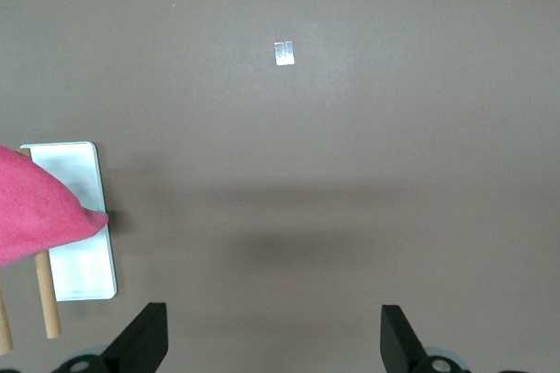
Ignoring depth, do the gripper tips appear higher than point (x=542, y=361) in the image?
yes
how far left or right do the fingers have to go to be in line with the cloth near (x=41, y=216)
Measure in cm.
left: 28.2
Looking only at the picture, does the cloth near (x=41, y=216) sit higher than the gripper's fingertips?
yes
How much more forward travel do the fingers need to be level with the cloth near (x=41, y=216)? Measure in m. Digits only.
0.243
